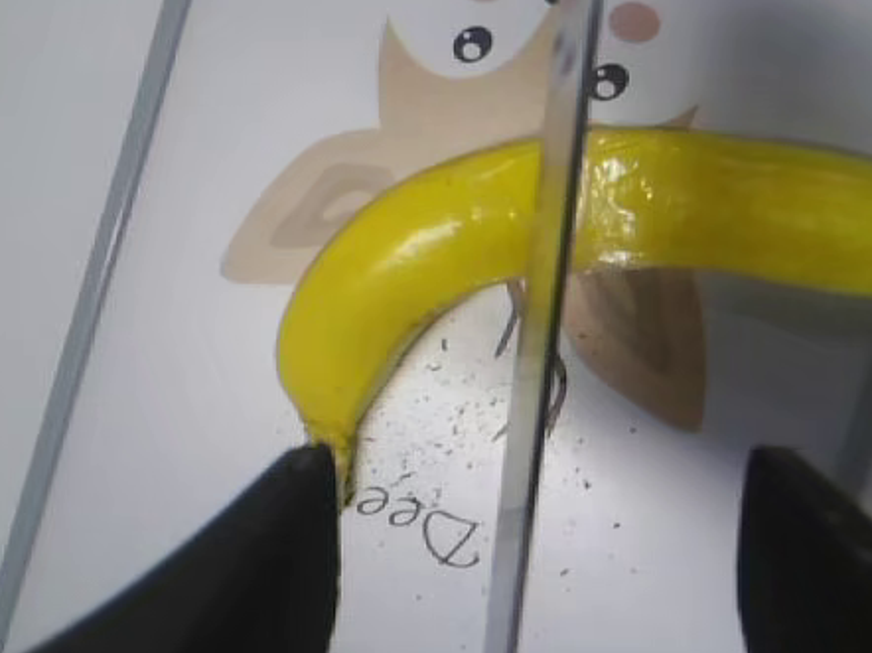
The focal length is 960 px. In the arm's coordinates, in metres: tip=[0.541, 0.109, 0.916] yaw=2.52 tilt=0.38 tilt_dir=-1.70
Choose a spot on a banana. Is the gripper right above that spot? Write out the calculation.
Banana: pixel (778, 212)
Where the gripper would land: (625, 375)
Offset right in the picture ≈ 0.037 m
Offset up in the picture ≈ 0.043 m
Picture right, in the arm's axes = (cos(yaw), sin(yaw)) = (cos(2.52), sin(2.52)) = (-0.813, 0.582)
Picture up, in the arm's axes = (-sin(yaw), cos(yaw)) = (-0.582, -0.813)
Move = offset right · picture right + offset up · picture up = 0.037 · (-0.813, 0.582) + 0.043 · (-0.582, -0.813) = (-0.055, -0.013) m
Target = tip + move = (0.541, 0.109) + (-0.055, -0.013) = (0.486, 0.096) m
Length of the move = √((-0.055)² + (-0.013)²) = 0.057 m
Lined up (within 0.02 m)? 0.057 ≥ 0.02, so no
